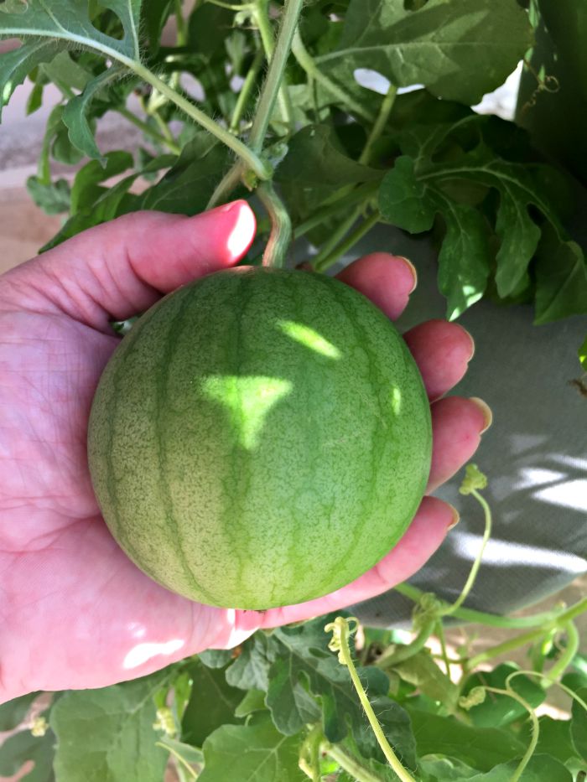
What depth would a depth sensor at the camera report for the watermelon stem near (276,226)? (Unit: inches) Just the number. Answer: 11.5
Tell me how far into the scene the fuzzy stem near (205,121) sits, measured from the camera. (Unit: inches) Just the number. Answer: 11.0
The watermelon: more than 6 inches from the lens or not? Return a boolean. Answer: true
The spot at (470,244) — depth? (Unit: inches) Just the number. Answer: 12.1
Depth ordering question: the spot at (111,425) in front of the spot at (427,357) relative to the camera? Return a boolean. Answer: true
